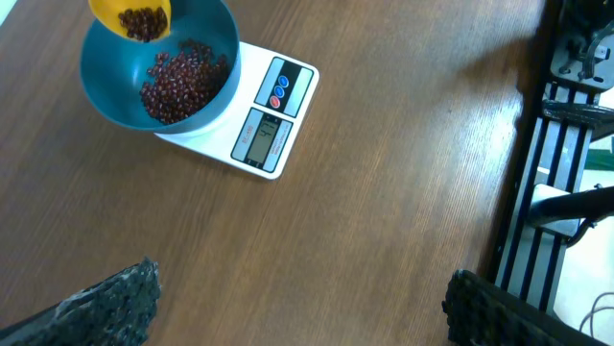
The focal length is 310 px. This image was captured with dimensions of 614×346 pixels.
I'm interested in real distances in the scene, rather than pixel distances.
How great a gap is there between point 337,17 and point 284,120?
170 millimetres

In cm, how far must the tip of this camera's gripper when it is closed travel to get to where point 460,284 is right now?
4.7

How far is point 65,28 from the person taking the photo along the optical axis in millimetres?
454

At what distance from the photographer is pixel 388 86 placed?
0.399m

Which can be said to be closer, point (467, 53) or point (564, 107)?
point (564, 107)

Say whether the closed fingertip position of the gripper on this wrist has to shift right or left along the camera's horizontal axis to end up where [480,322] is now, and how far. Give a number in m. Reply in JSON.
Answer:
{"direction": "right", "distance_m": 0.047}

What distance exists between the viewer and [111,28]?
0.942 ft

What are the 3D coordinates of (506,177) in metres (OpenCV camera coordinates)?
(0.234, 0.004, 0.365)

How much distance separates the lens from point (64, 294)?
14.59 inches

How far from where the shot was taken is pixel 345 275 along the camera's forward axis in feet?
1.160

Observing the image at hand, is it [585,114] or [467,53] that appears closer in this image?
[585,114]

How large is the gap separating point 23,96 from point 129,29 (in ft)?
0.901

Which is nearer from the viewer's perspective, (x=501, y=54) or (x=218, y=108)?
(x=218, y=108)

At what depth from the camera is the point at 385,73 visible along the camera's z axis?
40.3 cm

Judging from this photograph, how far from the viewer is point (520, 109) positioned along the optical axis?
0.382 metres

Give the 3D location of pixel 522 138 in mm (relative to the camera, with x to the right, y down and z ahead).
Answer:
(260, -42, 374)

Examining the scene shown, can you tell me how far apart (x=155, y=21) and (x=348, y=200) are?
27.0 centimetres

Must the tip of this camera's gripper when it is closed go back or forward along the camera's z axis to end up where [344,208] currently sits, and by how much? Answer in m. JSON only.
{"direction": "forward", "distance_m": 0.275}

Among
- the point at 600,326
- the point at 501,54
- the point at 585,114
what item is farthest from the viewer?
the point at 501,54

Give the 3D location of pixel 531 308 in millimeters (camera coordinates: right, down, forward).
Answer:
(50, 30, 69)

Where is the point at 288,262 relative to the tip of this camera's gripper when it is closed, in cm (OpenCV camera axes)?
(-2.2, 6.9, 26.5)

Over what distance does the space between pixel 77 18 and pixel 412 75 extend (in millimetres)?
490

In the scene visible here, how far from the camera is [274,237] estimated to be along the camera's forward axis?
1.206ft

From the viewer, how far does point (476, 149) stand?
37.5 cm

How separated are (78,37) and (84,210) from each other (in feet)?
0.842

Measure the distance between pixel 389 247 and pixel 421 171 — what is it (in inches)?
3.86

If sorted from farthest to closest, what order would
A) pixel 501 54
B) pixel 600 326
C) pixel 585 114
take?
pixel 501 54 > pixel 585 114 > pixel 600 326
